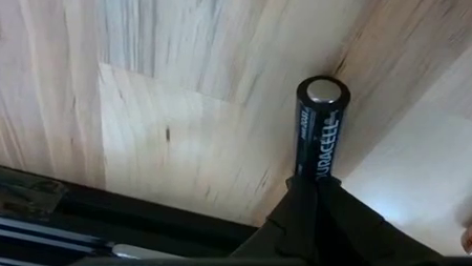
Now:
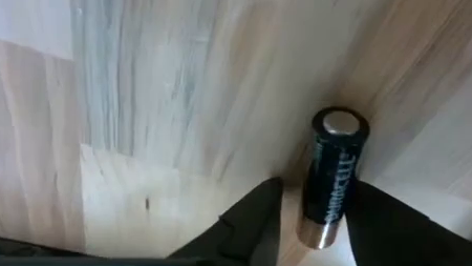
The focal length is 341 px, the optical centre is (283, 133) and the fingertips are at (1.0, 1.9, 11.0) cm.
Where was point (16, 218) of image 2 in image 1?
[36, 149]
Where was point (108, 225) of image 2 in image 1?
[127, 158]
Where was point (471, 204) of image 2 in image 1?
out of view
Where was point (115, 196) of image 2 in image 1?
[135, 125]
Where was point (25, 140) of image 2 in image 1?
[42, 58]
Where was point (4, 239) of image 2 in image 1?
[26, 172]
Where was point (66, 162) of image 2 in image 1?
[85, 84]
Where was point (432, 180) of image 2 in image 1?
[465, 113]
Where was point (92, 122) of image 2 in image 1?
[111, 34]
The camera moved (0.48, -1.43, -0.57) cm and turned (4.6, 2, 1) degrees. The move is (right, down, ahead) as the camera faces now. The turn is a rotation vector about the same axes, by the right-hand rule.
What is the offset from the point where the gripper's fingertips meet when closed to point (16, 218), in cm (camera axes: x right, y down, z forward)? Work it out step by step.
Match in image 1: (36, 149)
Lens distortion: small
Corrected for the turn = (36, 149) rotated by (-4.6, -2, -1) degrees = (16, 182)
Disparity in y = 182 − 218 = -36 px
Pixels from centre = 182 − 133 = 49 px
Depth = (focal length × move down − pixels from centre × move ahead) / disparity = (341 × (-1.43) − 49 × (-0.57)) / (-36) = (-487.63 − (-27.93)) / (-36) = -459.7 / (-36) = 12.8 cm
Right of the camera ≈ -10.2 cm
Down from the camera ≈ 3.2 cm
From the fingertips = (right, down, depth) − fingertips = (-10.2, 3.2, 12.8) − (1.0, 1.9, 11.0) = (-11.2, 1.3, 1.8) cm
Between the fingers? no
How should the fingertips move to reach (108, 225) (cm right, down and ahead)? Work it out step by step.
Match in image 1: (127, 158)
Lens distortion: small
Corrected for the turn = (127, 158) rotated by (-4.6, -2, -1) degrees = (111, 189)
Disparity in y = 189 − 225 = -36 px
Pixels from centre = 189 − 133 = 56 px
Depth = (focal length × move down − pixels from centre × move ahead) / disparity = (341 × (-1.43) − 56 × (-0.57)) / (-36) = (-487.63 − (-31.92)) / (-36) = -455.71 / (-36) = 12.7 cm
Right of the camera = (x − centre x) × depth / focal length = (108 − 283) × 12.7 / 341 = -6.5 cm
Down from the camera = (y − centre y) × depth / focal length = (225 − 133) × 12.7 / 341 = 3.4 cm
From the fingertips = (right, down, depth) − fingertips = (-6.5, 3.4, 12.7) − (1.0, 1.9, 11.0) = (-7.5, 1.5, 1.7) cm
Between the fingers? no
